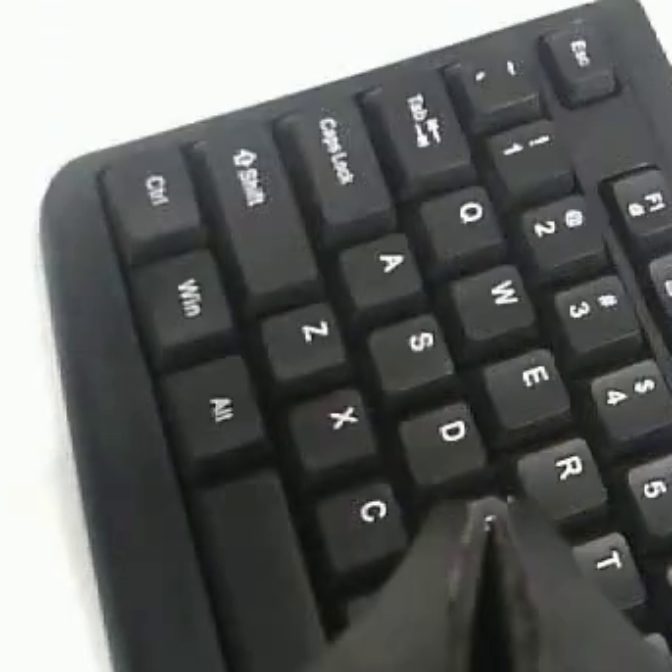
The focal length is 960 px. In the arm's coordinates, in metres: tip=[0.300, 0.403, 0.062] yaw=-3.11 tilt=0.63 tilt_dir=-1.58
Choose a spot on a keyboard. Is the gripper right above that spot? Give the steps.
Keyboard: pixel (465, 271)
Spot straight below the gripper: (463, 620)
Error right in the image ≈ -0.001 m
Error up in the image ≈ 0.068 m
Image right, in the arm's axes = (cos(yaw), sin(yaw)) = (cos(-3.11), sin(-3.11)) = (-1.000, -0.032)
Image up, in the arm's axes = (-sin(yaw), cos(yaw)) = (0.032, -1.000)
Move = error right × image right + error up × image up = -0.001 × (-1.000, -0.032) + 0.068 × (0.032, -1.000) = (0.003, -0.068) m
Target = tip + move = (0.300, 0.403) + (0.003, -0.068) = (0.303, 0.335) m
Distance to move = √(0.003² + (-0.068)²) = 0.068 m
Lined up (within 0.02 m)? 0.068 ≥ 0.02, so no
